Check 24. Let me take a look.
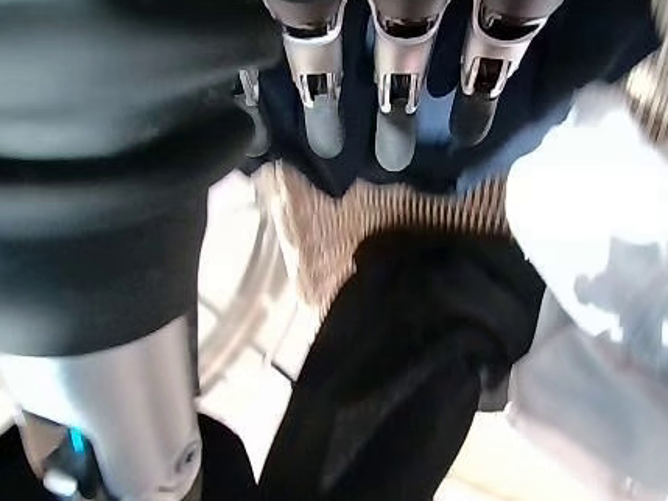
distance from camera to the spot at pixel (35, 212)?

0.066 metres

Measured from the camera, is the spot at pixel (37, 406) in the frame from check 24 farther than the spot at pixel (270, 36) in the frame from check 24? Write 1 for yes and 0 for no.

1

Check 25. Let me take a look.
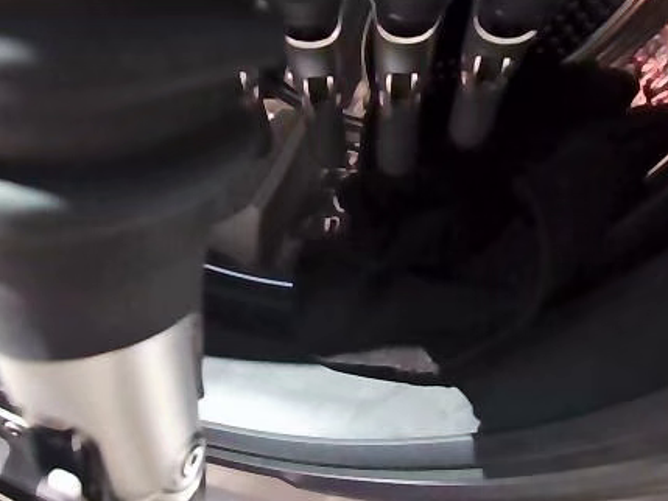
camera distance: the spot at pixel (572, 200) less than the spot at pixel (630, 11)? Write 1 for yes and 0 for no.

1

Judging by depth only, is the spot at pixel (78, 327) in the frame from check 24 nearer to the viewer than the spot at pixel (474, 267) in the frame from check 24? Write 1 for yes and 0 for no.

1

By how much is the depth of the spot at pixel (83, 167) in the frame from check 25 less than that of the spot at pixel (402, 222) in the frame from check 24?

0.326 metres

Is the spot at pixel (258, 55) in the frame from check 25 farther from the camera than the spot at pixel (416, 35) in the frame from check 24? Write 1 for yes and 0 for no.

0

